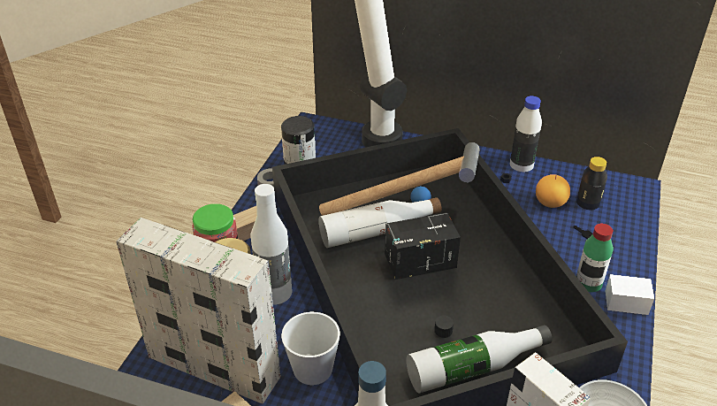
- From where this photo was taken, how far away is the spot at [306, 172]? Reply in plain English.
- Approximately 1.49 metres.
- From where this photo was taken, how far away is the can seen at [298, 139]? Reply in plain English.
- Approximately 1.49 metres.
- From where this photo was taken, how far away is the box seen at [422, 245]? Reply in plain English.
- Approximately 1.31 metres.
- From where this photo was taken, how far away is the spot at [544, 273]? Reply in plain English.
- Approximately 1.33 metres.
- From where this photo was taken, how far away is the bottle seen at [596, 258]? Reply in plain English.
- Approximately 1.27 metres.
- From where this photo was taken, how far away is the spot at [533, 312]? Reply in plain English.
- Approximately 1.29 metres.
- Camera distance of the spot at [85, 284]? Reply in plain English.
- It's about 2.39 metres away.
